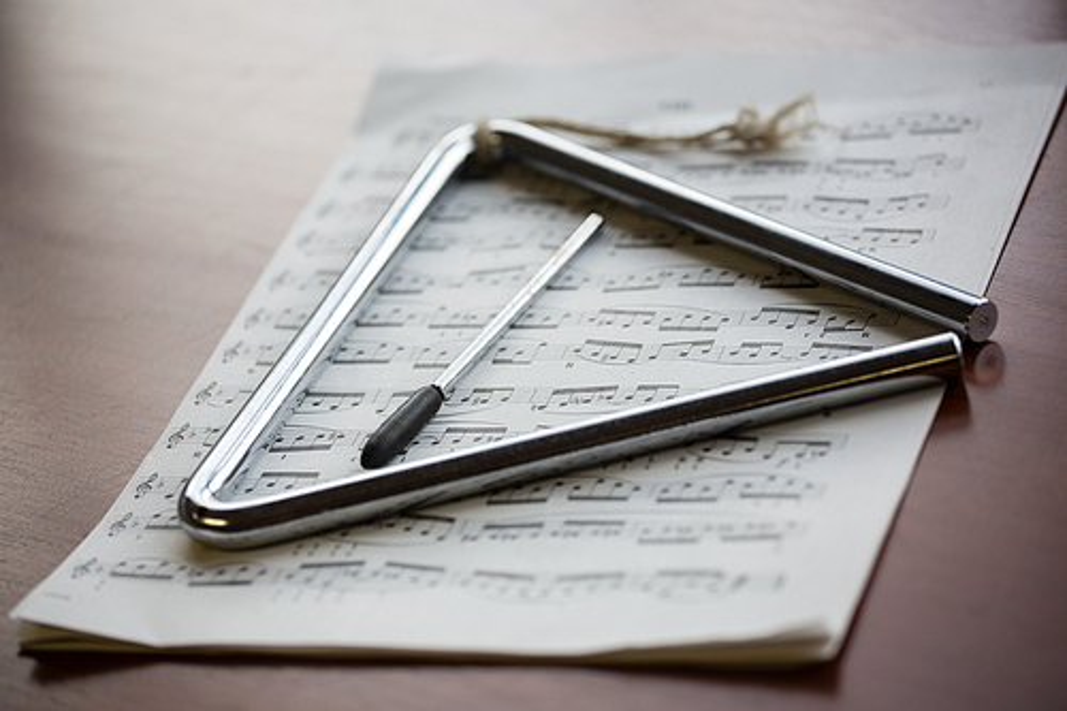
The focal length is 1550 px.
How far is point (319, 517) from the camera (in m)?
0.36
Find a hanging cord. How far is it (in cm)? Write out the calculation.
Pixel: (713, 137)
Endpoints: (526, 122), (822, 124)
Apparent size = sqrt((822 - 526)^2 + (124 - 122)^2) = 296 px
Real size: about 8.7 cm
Depth = focal length * real size / apparent size = 1550 * 8.7 / 296 = 45.6 cm
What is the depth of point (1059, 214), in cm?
40.3
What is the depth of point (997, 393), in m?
0.36
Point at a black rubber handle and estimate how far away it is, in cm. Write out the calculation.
Pixel: (402, 428)
Endpoints: (363, 466), (438, 391)
Apparent size = sqrt((438 - 363)^2 + (466 - 391)^2) = 106 px
Real size: about 2.6 cm
Depth = focal length * real size / apparent size = 1550 * 2.6 / 106 = 38.0 cm
